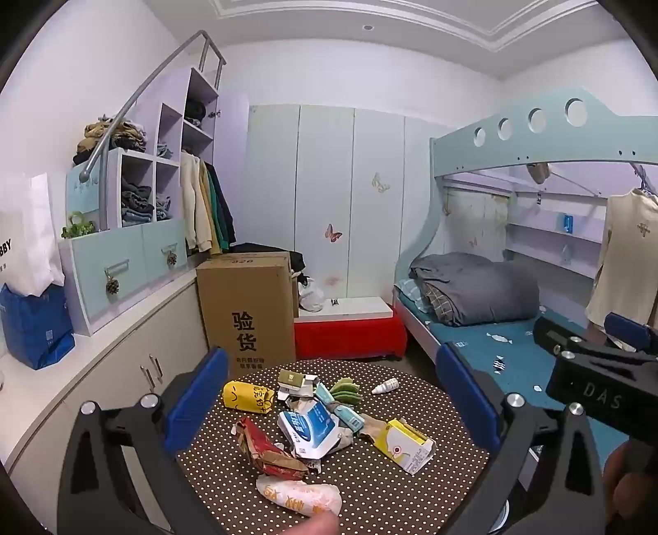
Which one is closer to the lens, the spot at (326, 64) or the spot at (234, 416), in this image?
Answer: spot at (234, 416)
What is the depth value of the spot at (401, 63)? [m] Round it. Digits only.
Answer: 1.5
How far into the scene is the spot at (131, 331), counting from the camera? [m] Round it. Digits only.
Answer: 0.6
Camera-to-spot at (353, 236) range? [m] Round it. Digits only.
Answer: 1.8
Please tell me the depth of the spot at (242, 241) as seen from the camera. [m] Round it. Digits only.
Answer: 1.7
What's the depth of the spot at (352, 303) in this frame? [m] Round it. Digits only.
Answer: 1.8
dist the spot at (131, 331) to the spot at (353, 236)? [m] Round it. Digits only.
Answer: 1.5
